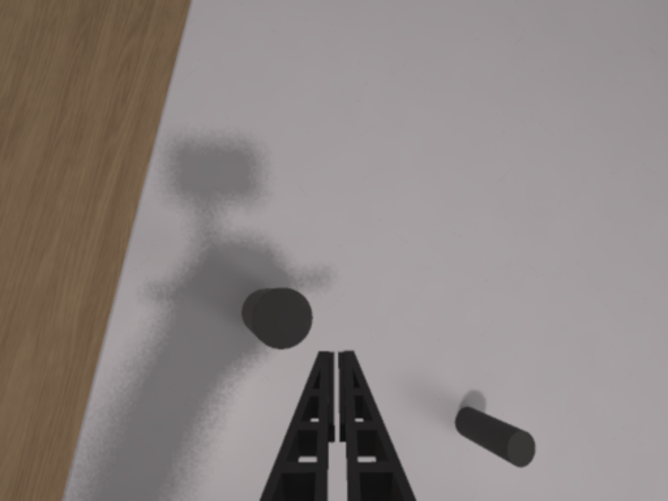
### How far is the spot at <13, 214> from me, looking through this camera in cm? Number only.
105.9

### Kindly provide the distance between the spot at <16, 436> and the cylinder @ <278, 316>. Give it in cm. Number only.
119.7

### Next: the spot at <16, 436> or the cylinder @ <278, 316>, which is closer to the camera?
cylinder @ <278, 316>

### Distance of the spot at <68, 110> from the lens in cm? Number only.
112.5

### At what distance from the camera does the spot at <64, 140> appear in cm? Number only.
111.4

